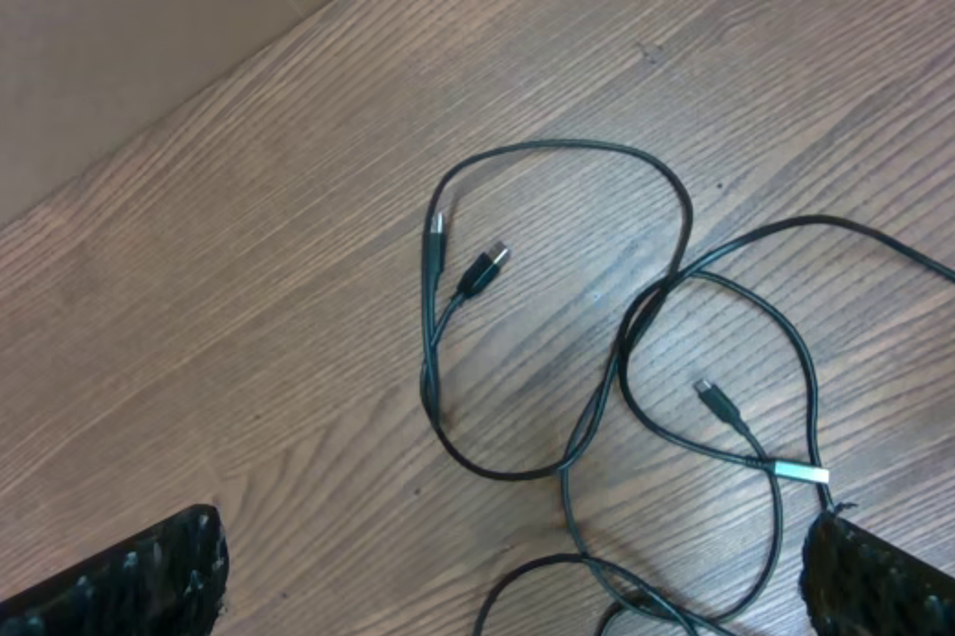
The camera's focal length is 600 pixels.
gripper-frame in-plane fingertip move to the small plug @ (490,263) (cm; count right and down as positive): (-2.0, 5.5)
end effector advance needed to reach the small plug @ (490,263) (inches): 11.2
